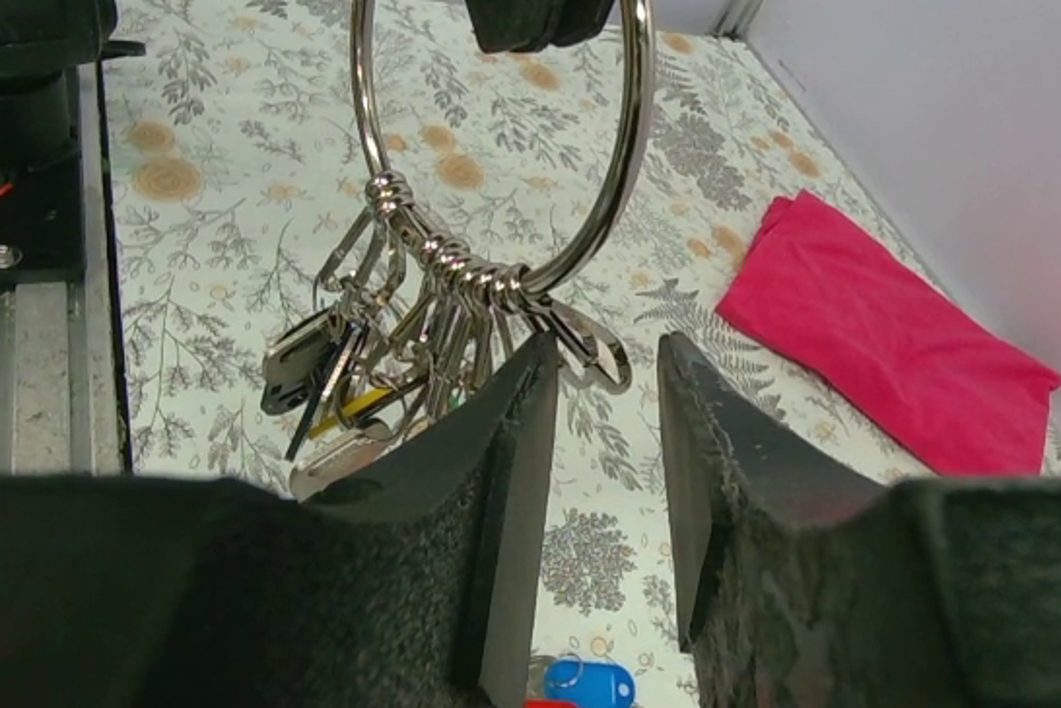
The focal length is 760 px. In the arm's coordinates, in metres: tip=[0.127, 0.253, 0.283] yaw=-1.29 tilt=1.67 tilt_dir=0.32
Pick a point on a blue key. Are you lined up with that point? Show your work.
Blue key: pixel (591, 681)
Where the gripper would land, going straight down: (609, 346)
Gap right in the picture ≈ 0.100 m, after correcting for the viewing angle (in raw pixels, the point is left of the landing spot)
Gap up in the picture ≈ 0.026 m, after correcting for the viewing angle (in raw pixels, the point is below the landing spot)
Picture right, in the arm's axes = (cos(yaw), sin(yaw)) = (cos(-1.29), sin(-1.29)) = (0.277, -0.961)
Picture up, in the arm's axes = (-sin(yaw), cos(yaw)) = (0.961, 0.277)
Move = gap right × picture right + gap up × picture up = 0.100 × (0.277, -0.961) + 0.026 × (0.961, 0.277) = (0.053, -0.089) m
Goal = tip + move = (0.127, 0.253) + (0.053, -0.089) = (0.180, 0.164) m
Length of the move = √(0.053² + (-0.089)²) = 0.104 m
Lined up (within 0.02 m)? 0.104 ≥ 0.02, so no
